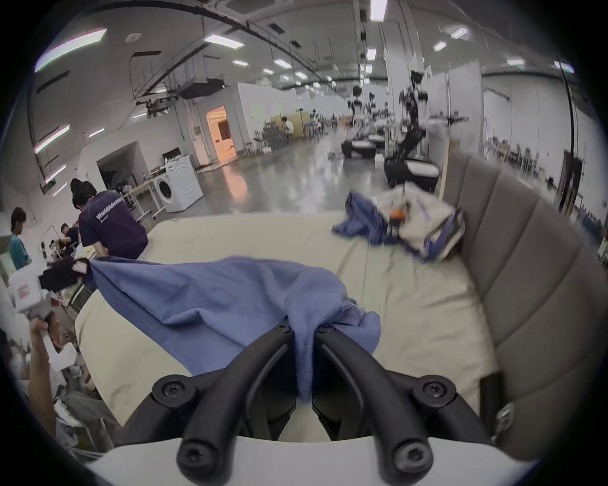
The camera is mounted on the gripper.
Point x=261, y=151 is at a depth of 570.9 cm.
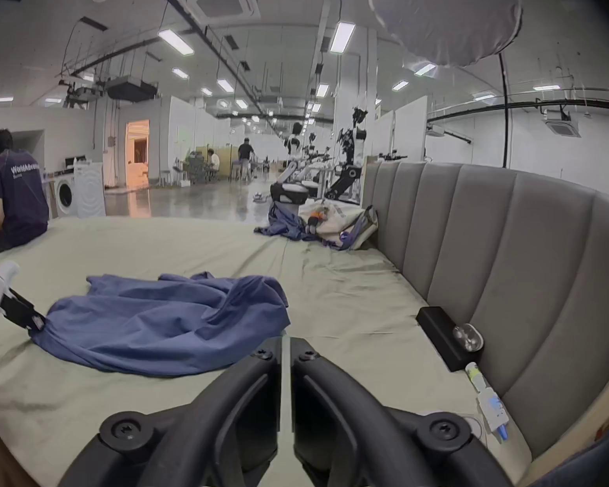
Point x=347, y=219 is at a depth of 86.7 cm.
